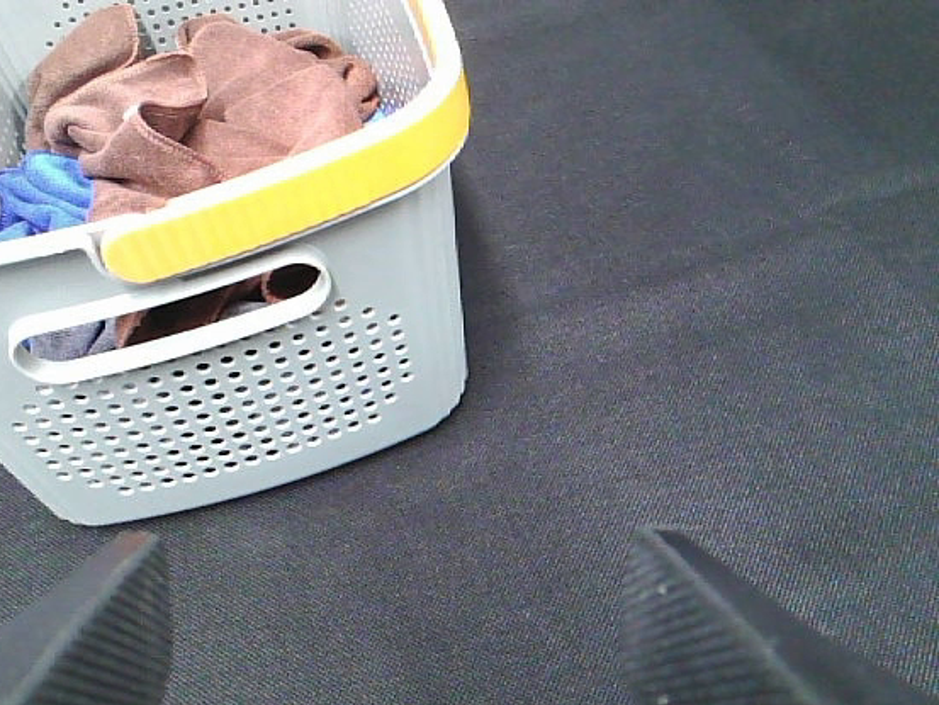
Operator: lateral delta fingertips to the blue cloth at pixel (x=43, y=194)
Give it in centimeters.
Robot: left 19.4 cm
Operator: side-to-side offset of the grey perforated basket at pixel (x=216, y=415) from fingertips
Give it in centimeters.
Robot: left 7.5 cm
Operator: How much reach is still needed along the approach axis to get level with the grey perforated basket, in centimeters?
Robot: 24.0 cm
